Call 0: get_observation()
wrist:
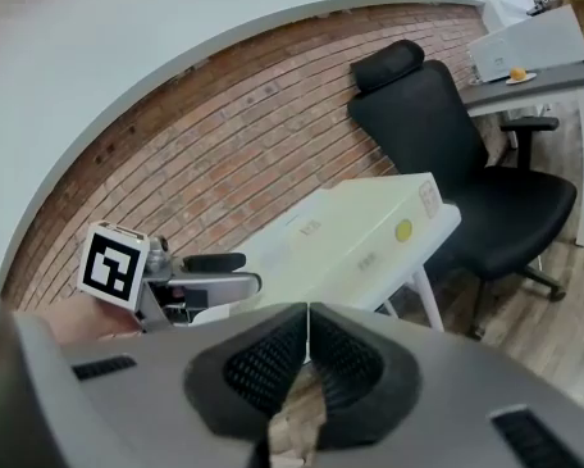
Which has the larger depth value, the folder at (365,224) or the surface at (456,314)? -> surface at (456,314)
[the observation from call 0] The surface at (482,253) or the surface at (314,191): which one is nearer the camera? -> surface at (482,253)
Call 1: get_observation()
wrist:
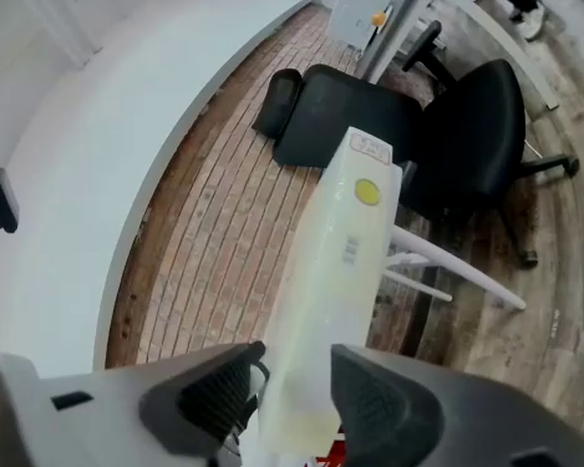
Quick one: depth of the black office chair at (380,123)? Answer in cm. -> 71.3
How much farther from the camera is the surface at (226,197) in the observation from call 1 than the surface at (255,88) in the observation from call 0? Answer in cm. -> 16.7
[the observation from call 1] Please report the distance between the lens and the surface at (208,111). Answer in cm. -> 87.6
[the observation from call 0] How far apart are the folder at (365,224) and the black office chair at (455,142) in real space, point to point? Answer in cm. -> 80.4
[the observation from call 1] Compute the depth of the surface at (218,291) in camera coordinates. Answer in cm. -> 71.3
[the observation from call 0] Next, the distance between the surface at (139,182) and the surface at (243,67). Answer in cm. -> 61.0
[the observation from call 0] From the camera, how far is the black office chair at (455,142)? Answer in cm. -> 61.0
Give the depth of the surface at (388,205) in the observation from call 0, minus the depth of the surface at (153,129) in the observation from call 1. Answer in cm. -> -44.1
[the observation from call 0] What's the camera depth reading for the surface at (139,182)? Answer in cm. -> 63.7
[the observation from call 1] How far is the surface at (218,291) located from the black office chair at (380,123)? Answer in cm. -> 97.9
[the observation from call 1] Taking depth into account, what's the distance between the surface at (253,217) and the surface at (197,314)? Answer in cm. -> 47.5
